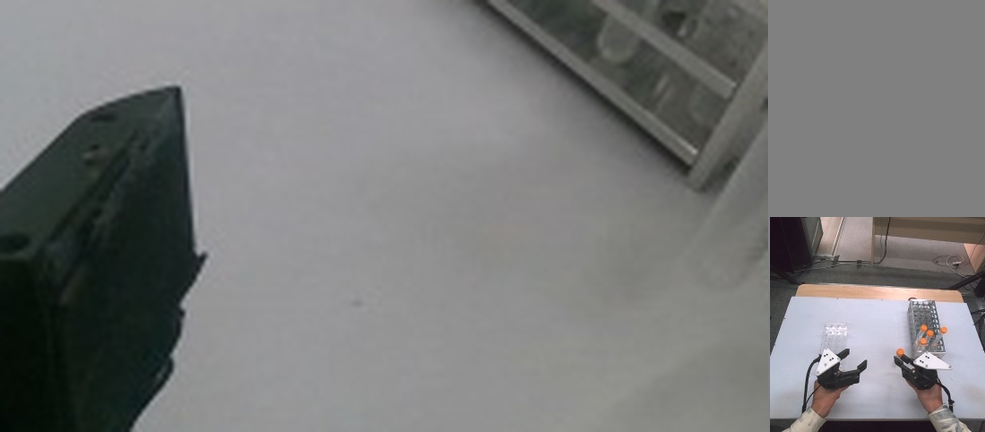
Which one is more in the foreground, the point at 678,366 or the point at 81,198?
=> The point at 81,198
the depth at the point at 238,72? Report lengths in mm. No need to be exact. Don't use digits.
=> Three hundred three millimetres
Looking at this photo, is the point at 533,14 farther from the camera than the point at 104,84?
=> Yep
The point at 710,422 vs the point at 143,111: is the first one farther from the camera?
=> Yep
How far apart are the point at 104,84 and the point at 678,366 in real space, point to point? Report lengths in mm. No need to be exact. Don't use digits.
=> Two hundred millimetres
